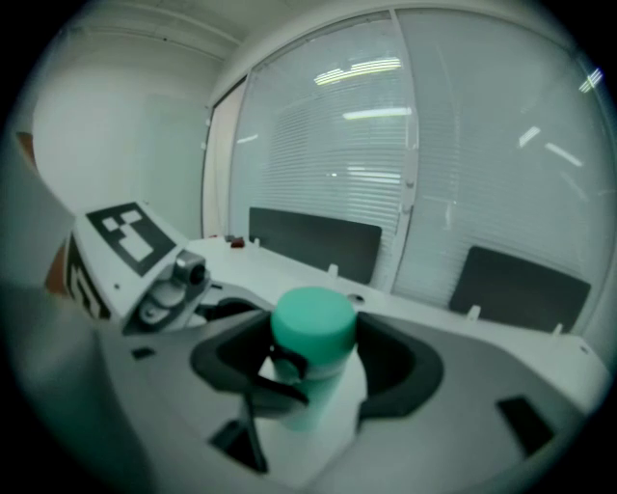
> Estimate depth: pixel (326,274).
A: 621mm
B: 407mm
A
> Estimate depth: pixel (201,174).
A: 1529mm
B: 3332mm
A
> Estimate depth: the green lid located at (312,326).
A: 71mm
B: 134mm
A
